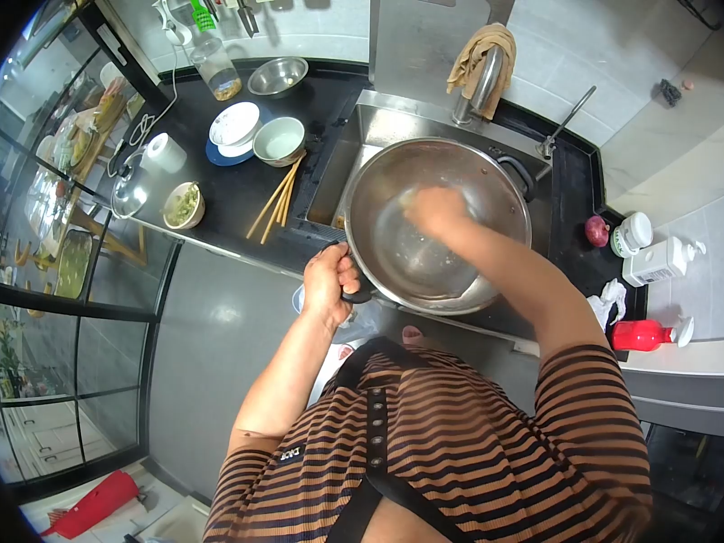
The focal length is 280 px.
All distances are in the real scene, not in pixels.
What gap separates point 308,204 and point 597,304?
71.1 cm

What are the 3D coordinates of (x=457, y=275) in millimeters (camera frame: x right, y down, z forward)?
(158, 6, 444)

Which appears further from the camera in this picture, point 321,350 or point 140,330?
point 140,330

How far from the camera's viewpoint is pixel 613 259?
1.727 ft

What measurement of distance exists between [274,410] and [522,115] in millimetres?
850

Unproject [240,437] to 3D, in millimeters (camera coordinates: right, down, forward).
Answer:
(-151, 201, 273)

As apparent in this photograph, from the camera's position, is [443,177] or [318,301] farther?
[443,177]

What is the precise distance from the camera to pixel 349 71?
2.068 ft

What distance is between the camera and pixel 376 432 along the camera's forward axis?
0.23m

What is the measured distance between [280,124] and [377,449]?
0.64 meters

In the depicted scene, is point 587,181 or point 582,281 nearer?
point 582,281

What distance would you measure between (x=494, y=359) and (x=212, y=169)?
1265mm

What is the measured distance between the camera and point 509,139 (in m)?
0.60

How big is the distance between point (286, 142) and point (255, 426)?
55.6 cm

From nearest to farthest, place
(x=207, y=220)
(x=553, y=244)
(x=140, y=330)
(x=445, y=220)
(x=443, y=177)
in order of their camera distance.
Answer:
(x=445, y=220), (x=443, y=177), (x=553, y=244), (x=207, y=220), (x=140, y=330)

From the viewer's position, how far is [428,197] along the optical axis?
403 mm

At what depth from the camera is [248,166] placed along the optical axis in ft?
1.98

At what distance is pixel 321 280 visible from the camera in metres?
0.32

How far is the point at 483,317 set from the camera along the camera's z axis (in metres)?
0.53

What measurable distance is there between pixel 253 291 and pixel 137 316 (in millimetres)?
815

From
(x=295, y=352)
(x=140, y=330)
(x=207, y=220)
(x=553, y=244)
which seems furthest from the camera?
(x=140, y=330)

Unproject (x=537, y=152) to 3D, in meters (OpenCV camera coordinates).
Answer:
(0.454, -0.312, 0.575)

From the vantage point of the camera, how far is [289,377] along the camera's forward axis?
30.7cm
